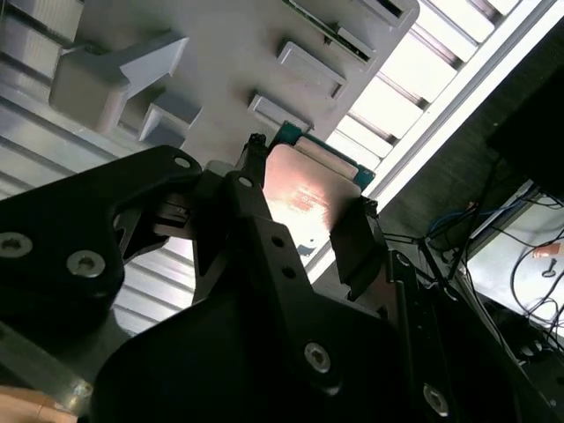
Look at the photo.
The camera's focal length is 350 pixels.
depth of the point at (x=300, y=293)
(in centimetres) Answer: roughly 7.5 centimetres
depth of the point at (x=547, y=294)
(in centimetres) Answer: roughly 139.2 centimetres
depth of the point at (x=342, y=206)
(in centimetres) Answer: roughly 15.1 centimetres
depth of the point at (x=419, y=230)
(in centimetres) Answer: roughly 142.4 centimetres
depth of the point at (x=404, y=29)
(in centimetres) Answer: roughly 26.5 centimetres
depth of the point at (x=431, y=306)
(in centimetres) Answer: roughly 9.6 centimetres
